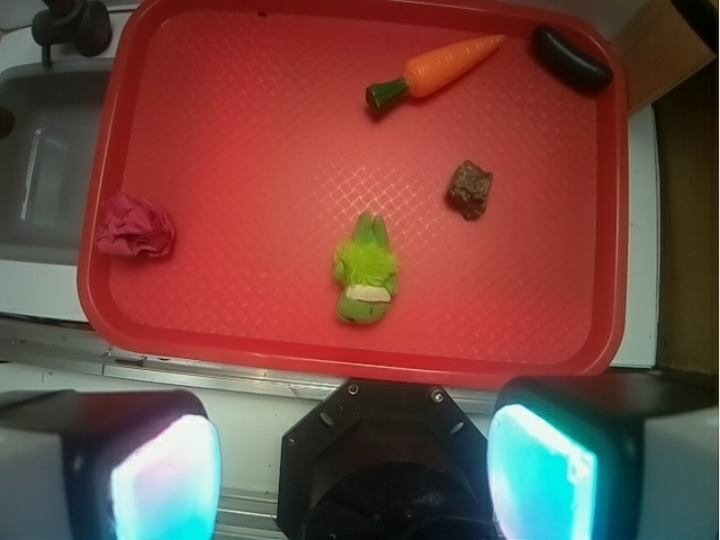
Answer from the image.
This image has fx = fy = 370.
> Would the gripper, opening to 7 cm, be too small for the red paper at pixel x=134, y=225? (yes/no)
no
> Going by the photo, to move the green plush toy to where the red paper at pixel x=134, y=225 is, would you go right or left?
left
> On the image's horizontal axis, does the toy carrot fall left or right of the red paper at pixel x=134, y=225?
right
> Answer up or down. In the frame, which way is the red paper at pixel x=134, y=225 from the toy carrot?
down
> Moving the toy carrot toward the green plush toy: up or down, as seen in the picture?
down
